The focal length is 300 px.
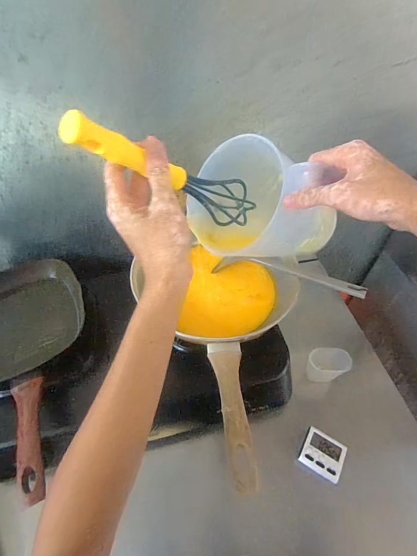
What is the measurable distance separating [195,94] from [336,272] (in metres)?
0.683

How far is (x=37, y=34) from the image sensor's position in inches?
14.98

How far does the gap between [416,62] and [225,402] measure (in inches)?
24.86

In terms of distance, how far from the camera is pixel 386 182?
260 mm

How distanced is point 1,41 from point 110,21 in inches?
5.52

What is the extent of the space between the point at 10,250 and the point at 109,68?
0.424m

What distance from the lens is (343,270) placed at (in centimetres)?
91.9

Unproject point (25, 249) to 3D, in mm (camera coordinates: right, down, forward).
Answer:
(-392, -62, 636)

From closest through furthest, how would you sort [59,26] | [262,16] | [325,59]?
1. [59,26]
2. [262,16]
3. [325,59]

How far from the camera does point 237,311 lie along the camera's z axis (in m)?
0.563

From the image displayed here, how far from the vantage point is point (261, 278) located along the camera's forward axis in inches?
24.00

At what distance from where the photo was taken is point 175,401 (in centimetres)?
60.1

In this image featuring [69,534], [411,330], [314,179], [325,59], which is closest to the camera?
[69,534]

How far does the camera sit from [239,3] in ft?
1.326

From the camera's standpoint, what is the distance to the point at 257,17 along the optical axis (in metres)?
0.421

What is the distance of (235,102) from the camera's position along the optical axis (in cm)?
49.3

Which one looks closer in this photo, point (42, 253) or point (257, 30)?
point (257, 30)

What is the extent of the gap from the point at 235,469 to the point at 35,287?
0.560 meters

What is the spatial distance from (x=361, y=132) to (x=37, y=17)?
1.778 feet

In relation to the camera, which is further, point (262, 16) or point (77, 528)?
point (262, 16)

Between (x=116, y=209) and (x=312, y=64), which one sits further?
(x=312, y=64)

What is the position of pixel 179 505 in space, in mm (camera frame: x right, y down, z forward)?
(-52, 410, 537)

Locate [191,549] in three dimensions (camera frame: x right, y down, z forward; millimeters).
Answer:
(-29, 461, 505)
